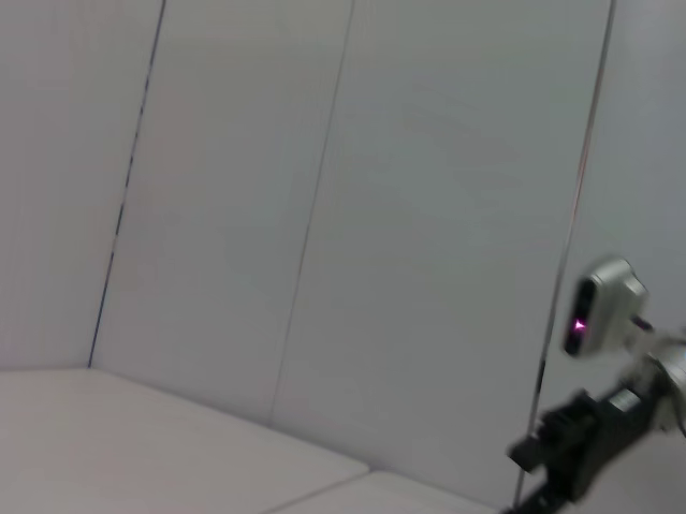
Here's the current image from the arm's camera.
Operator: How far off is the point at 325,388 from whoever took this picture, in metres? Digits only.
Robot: 0.928
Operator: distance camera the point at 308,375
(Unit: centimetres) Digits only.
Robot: 94.2
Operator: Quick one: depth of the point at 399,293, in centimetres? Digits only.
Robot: 89.3
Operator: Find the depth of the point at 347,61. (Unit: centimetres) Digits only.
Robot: 96.8
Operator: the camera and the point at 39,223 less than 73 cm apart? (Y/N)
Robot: N
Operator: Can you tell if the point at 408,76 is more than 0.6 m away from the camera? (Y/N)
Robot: Y
